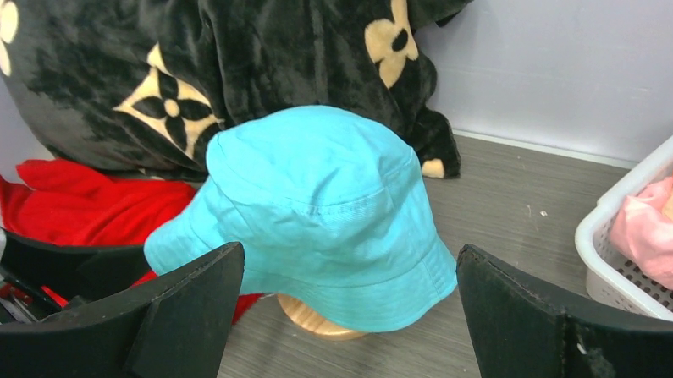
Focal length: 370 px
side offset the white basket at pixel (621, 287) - Right 21.8 cm.
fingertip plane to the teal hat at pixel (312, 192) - 7.6 cm.
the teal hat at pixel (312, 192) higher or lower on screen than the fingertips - Higher.
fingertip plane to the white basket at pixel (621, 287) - 5.5 cm.
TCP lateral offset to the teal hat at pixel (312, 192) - Left 2.3 cm.
